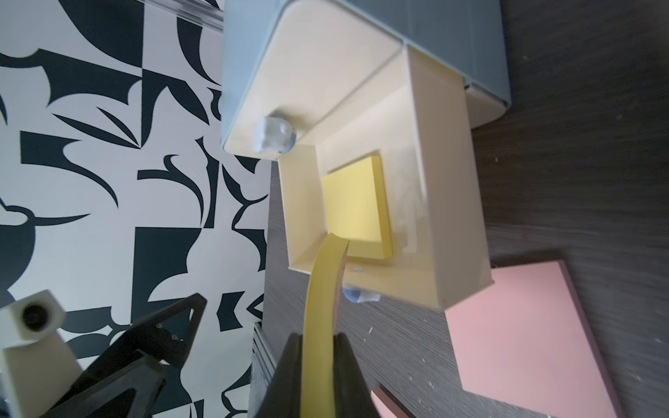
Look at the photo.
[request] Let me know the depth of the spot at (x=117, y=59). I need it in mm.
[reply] Close to 496mm.
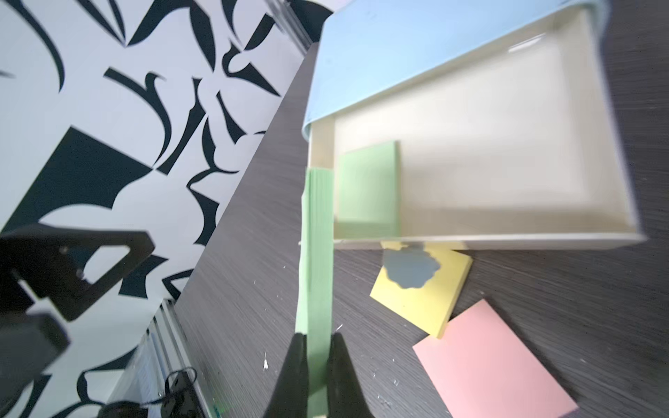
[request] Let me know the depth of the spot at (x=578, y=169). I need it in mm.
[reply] Close to 119mm.
